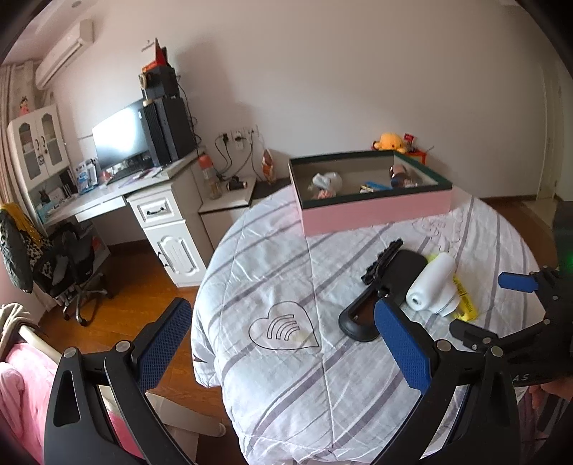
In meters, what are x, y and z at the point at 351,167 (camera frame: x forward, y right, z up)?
(0.504, 0.172, 0.166)

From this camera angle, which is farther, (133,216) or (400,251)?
(133,216)

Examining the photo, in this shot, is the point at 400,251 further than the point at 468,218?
No

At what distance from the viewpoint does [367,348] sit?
0.171 m

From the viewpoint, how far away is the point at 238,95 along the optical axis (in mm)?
1142

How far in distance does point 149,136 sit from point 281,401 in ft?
4.116

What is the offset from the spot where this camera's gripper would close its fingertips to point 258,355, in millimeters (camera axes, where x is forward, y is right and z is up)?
(55, -21, -79)

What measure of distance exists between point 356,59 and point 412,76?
16.51 inches

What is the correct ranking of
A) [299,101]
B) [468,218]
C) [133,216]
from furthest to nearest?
[133,216]
[299,101]
[468,218]

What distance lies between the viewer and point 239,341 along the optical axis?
7.91 inches

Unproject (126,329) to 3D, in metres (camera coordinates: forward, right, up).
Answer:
(1.035, -0.959, -0.589)

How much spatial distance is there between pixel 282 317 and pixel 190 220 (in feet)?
3.255

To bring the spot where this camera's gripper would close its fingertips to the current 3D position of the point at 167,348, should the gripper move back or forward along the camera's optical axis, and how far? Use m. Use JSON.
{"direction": "back", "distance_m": 0.053}

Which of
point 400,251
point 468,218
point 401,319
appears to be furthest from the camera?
point 468,218

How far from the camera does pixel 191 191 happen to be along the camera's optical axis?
110.7 cm

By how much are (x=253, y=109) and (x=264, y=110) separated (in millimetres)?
69

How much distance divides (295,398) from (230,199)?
1.149 m

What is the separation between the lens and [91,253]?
1195mm

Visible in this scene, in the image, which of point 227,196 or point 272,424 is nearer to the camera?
point 272,424

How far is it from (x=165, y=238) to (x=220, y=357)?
3.445 ft

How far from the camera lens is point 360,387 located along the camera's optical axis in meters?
0.141

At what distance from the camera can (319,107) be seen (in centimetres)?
118.5

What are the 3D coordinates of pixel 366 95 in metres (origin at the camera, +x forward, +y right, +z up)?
(1.119, 0.546, 0.889)

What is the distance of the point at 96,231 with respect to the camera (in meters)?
1.657

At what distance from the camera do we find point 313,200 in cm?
30.7

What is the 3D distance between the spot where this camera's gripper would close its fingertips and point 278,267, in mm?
153

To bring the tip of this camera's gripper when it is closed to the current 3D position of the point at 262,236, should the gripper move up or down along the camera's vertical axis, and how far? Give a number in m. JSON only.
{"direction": "up", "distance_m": 0.032}
